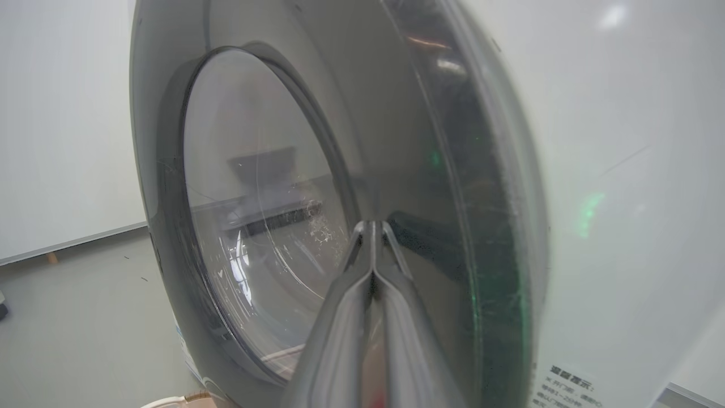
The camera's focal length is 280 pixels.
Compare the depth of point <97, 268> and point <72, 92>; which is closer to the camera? Point <72, 92>
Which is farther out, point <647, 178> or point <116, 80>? Point <116, 80>
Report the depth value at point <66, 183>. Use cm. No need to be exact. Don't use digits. Seventy-five centimetres
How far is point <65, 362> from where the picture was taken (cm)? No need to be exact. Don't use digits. Fifty-eight centimetres
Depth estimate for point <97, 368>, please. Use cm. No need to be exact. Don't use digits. Fifty-eight centimetres
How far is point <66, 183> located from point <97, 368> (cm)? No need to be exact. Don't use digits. Fifty-three centimetres
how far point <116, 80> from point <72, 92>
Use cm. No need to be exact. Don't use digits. Eleven centimetres
